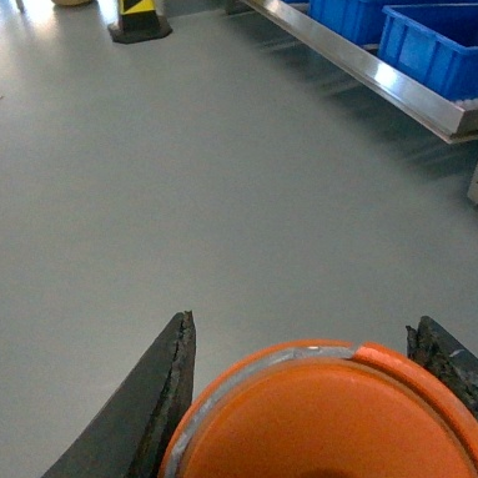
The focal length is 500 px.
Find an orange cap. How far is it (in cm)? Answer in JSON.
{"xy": [313, 409], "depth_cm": 6.9}
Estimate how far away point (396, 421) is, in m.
0.069
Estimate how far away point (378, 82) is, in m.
1.652
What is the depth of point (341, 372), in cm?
7.1
